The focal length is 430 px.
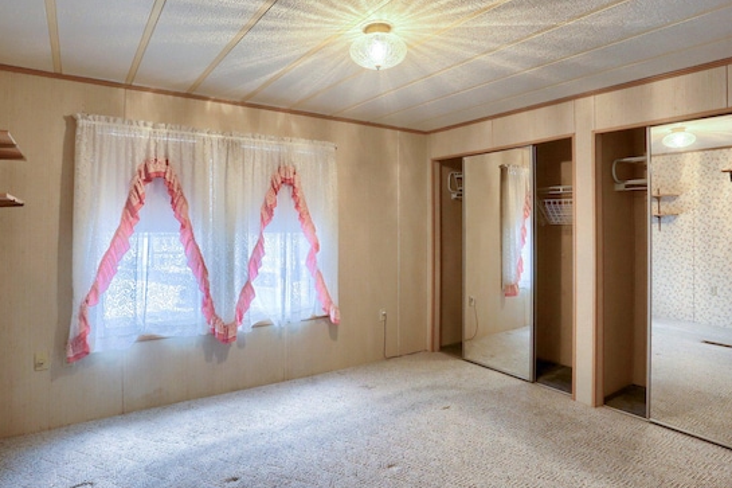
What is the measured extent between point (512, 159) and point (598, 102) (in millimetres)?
823

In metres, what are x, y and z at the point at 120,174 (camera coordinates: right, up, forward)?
(-1.70, 0.48, 2.95)

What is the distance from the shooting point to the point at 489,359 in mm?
4112

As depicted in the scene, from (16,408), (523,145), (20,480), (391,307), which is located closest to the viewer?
(20,480)

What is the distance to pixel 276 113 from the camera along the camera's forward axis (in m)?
3.65

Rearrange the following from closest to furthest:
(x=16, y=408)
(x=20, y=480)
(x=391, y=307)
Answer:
(x=20, y=480) < (x=16, y=408) < (x=391, y=307)

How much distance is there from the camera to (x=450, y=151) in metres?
4.37

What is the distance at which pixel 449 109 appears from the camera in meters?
3.71

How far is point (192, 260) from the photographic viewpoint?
3.19m

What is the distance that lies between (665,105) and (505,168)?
4.23 ft

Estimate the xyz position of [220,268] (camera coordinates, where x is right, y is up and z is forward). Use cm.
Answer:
(-113, -19, 333)

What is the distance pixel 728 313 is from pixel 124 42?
4079 millimetres

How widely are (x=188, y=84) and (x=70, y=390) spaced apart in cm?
223

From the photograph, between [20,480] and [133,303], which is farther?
[133,303]

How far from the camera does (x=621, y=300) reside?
10.8 feet

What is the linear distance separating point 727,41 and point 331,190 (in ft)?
9.26

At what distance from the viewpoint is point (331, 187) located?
3861 millimetres

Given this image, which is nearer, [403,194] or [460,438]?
[460,438]

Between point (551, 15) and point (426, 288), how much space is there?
3.08 metres

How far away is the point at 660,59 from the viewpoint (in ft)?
8.37

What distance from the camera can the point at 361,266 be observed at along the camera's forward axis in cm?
418

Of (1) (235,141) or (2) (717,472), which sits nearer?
(2) (717,472)

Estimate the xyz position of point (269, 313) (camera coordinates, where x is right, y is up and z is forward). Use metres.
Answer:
(-0.80, -0.58, 3.57)
